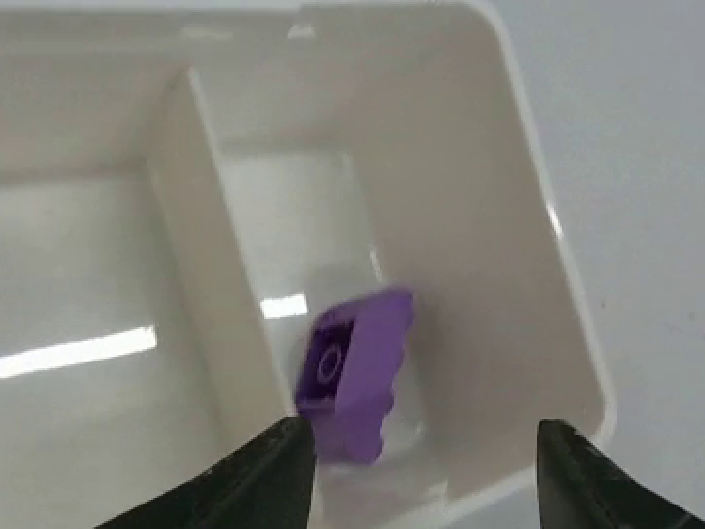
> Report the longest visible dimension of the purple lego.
around 5.7 centimetres
